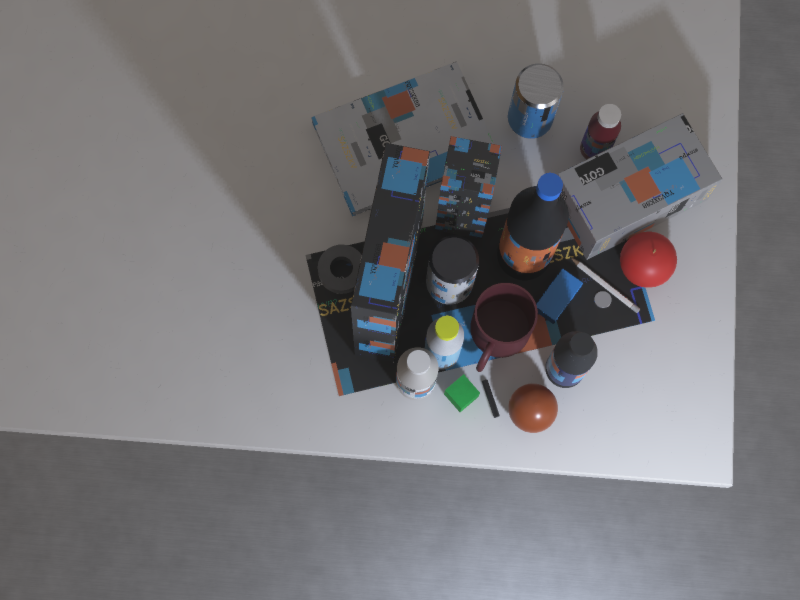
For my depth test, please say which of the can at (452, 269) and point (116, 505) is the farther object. Point (116, 505) is more distant.
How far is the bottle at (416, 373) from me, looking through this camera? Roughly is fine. Close to 1.7 meters.
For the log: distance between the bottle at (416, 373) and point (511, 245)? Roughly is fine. Close to 0.2 meters.
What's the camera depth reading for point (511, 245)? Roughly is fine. Its depth is about 1.8 meters.
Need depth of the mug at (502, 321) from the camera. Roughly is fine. Its depth is about 1.9 meters.
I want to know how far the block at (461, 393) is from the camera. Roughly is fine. About 1.8 meters from the camera.
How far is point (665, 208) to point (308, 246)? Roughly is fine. About 0.5 meters apart.
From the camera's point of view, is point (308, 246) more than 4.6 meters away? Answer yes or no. no
